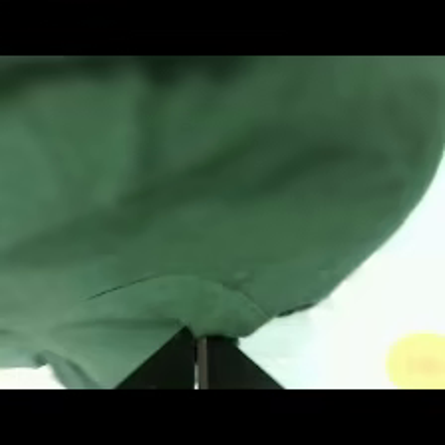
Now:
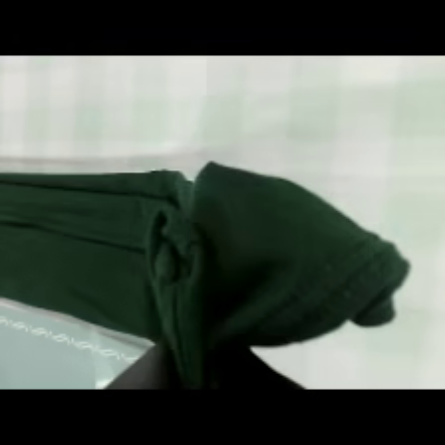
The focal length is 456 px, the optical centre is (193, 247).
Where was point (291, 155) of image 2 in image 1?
out of view
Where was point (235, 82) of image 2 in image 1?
out of view
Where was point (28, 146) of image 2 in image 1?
out of view
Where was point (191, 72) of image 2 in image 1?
out of view
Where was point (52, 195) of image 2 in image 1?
out of view
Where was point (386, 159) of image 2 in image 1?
out of view
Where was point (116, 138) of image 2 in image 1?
out of view
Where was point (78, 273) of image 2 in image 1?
out of view
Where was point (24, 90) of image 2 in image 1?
out of view
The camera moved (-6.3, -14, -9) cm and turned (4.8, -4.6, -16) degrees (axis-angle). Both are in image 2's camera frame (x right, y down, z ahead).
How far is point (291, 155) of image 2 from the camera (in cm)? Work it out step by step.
In image 1: out of view, so can't triangulate
Depth ≈ 36.9 cm
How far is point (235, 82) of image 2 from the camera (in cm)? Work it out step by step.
In image 1: out of view, so can't triangulate
Depth ≈ 39.2 cm
